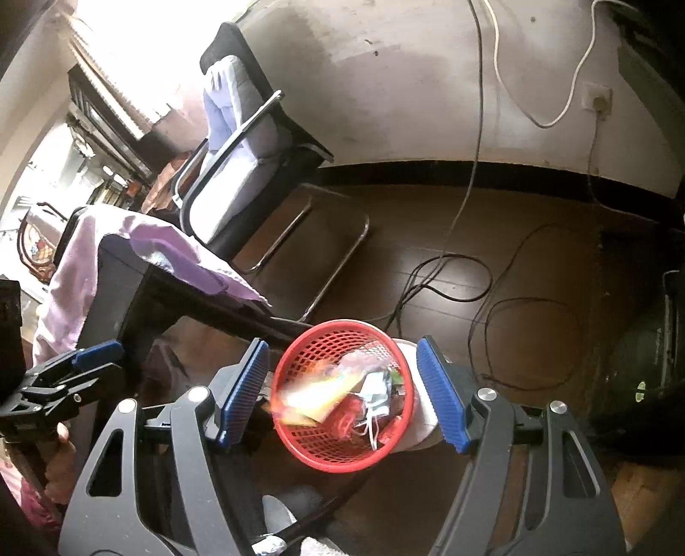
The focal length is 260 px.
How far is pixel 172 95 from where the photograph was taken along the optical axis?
965mm

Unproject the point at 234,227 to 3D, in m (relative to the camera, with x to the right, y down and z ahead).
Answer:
(-0.286, -0.121, 0.637)

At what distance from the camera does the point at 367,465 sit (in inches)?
9.61

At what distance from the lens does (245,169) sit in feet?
2.00

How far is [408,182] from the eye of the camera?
1.02 meters

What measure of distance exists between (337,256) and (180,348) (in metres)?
1.10

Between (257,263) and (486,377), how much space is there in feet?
3.58

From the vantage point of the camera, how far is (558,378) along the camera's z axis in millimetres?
460

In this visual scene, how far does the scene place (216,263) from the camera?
1.122ft

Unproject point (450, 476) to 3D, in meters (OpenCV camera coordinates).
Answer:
(0.274, 0.523, 0.484)

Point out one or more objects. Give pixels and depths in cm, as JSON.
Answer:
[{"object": "chair", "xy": [253, 171], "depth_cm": 59.9}]

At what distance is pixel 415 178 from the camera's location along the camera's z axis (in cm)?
97.8

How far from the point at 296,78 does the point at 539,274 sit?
1.01 metres

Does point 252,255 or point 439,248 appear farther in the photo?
point 252,255

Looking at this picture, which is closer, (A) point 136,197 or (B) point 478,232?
(B) point 478,232

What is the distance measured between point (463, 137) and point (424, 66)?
264 mm

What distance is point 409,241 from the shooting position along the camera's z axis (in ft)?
2.93

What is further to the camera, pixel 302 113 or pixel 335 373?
pixel 302 113
